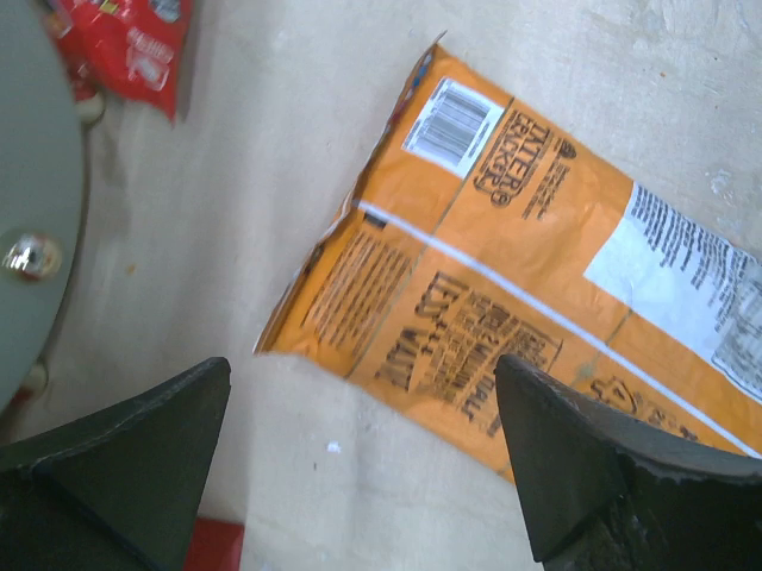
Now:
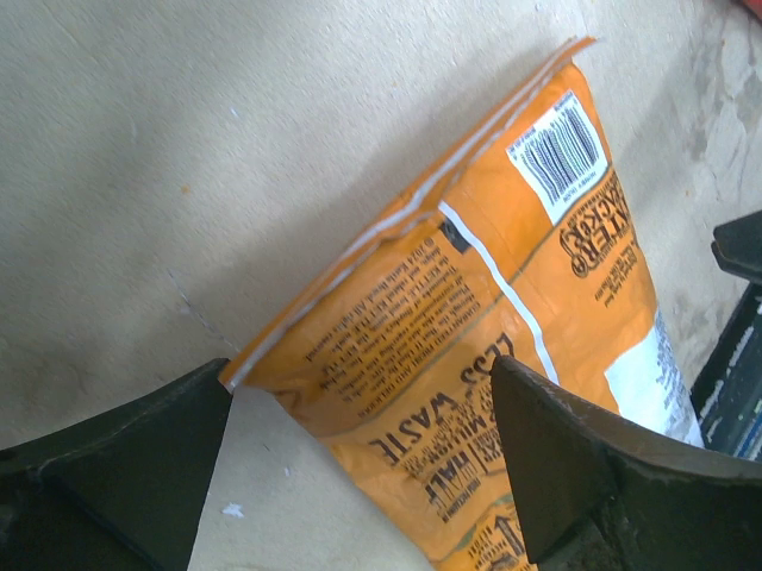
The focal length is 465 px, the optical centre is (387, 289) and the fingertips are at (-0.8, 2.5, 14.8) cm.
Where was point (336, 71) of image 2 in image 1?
[289, 156]
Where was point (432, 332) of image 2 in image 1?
[382, 288]
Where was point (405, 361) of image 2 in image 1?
[369, 312]
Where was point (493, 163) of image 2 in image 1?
[392, 160]
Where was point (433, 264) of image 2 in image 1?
[361, 245]
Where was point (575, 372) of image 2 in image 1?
[543, 283]
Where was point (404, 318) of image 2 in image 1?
[352, 285]
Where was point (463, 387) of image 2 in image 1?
[426, 320]
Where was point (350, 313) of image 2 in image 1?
[318, 293]
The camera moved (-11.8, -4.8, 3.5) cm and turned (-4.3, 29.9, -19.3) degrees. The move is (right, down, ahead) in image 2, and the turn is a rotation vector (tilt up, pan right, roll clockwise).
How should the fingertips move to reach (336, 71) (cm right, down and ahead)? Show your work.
Same point in image 1: (289, 156)
Lens distortion: small
With the camera's turn undone = (289, 156) rotated by (4.3, -29.9, 19.3) degrees = (51, -8)
Shift in x = 51 − 336 = -285 px
Pixels from centre = 51 − 387 = -336 px
Depth = (focal length × move right − pixels from centre × move ahead) ÷ shift = (465 × (-11.8) − (-336) × 3.5) ÷ (-285) = (-5487 − (-1176)) ÷ (-285) = -4311 ÷ (-285) = 15.1 cm
Right of the camera = (x − centre x) × depth ÷ focal length = (336 − 387) × 15.1 ÷ 465 = -1.7 cm
Down from the camera = (y − centre y) × depth ÷ focal length = (71 − 289) × 15.1 ÷ 465 = -7.1 cm
From the fingertips = (right, down, depth) − fingertips = (-1.7, -7.1, 15.1) − (-0.8, 2.5, 14.8) = (-0.9, -9.6, 0.3) cm
Between the fingers? no
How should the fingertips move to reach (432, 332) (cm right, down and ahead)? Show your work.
Same point in image 1: (382, 288)
Lens distortion: small
With the camera's turn undone = (382, 288) rotated by (4.3, -29.9, 19.3) degrees = (125, 202)
Shift in x = 125 − 432 = -307 px
Pixels from centre = 125 − 387 = -262 px
Depth = (focal length × move right − pixels from centre × move ahead) ÷ shift = (465 × (-11.8) − (-262) × 3.5) ÷ (-307) = (-5487 − (-917)) ÷ (-307) = -4570 ÷ (-307) = 14.9 cm
Right of the camera = (x − centre x) × depth ÷ focal length = (432 − 387) × 14.9 ÷ 465 = 1.4 cm
Down from the camera = (y − centre y) × depth ÷ focal length = (332 − 289) × 14.9 ÷ 465 = 1.4 cm
From the fingertips = (right, down, depth) − fingertips = (1.4, 1.4, 14.9) − (-0.8, 2.5, 14.8) = (2.2, -1.1, 0.1) cm
Between the fingers? maybe
